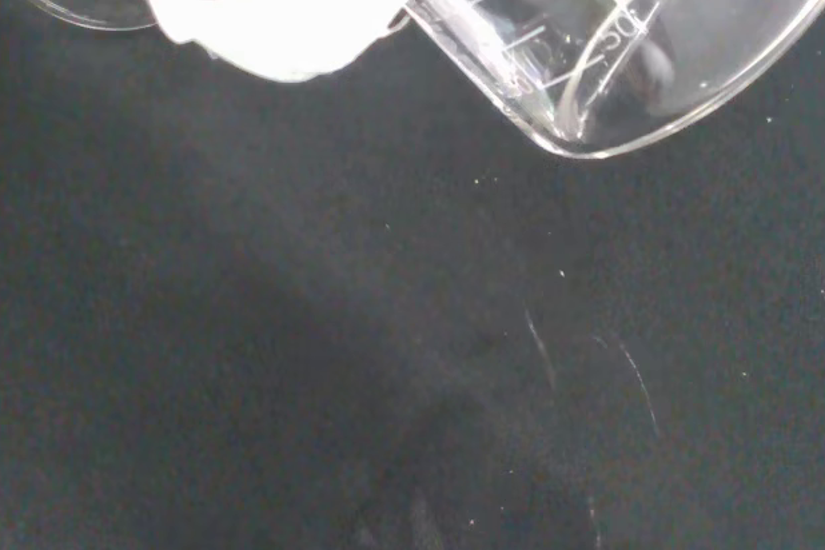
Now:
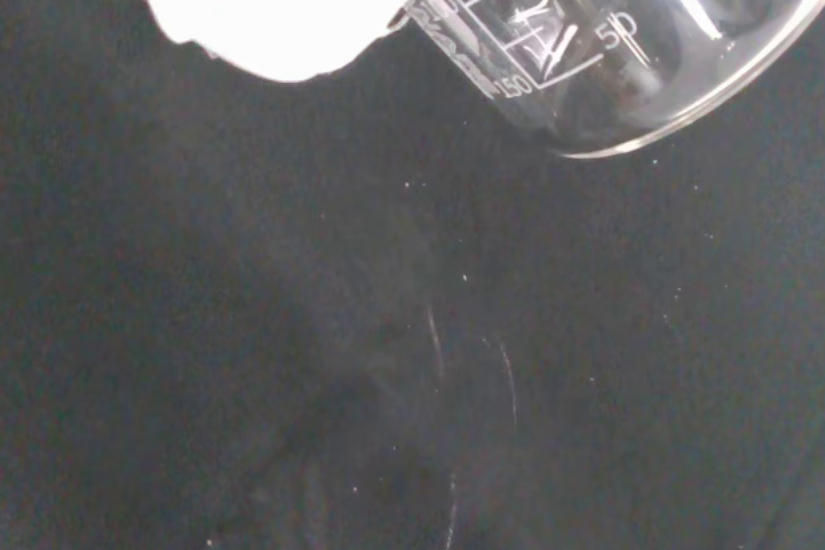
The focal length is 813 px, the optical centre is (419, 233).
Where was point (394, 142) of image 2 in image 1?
[454, 138]
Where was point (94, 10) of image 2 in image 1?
[120, 53]
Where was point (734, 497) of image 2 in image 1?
out of view
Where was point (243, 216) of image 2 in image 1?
[300, 236]
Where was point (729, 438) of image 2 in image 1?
out of view
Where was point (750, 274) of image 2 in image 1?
out of view
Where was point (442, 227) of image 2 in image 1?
[525, 221]
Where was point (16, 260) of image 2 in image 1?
[70, 308]
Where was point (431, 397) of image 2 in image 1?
[547, 410]
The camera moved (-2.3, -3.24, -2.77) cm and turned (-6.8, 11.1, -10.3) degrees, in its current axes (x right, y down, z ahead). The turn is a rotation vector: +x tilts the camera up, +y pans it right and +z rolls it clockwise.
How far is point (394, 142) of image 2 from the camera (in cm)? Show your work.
In image 1: (454, 138)
Lens distortion: small
Without the rotation = (454, 138) rotated by (6.8, -11.1, 10.3) degrees = (321, 31)
Parallax in y = 31 - 142 = -111 px
Pixels from centre = 31 - 233 = -202 px
Depth = (focal length * move down - pixels from centre * move ahead) / parallax = (813 * (-3.24) - (-202) * (-2.77)) / (-111) = (-2634.12 - 559.54) / (-111) = -3193.66 / (-111) = 28.8 cm
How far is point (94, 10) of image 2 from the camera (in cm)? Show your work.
In image 1: (120, 53)
Lens distortion: small
Without the rotation = (120, 53) rotated by (6.8, -11.1, 10.3) degrees = (-38, -148)
Parallax in y = -148 - 10 = -158 px
Pixels from centre = -148 - 233 = -381 px
Depth = (focal length * move down - pixels from centre * move ahead) / parallax = (813 * (-3.24) - (-381) * (-2.77)) / (-158) = (-2634.12 - 1055.37) / (-158) = -3689.49 / (-158) = 23.4 cm
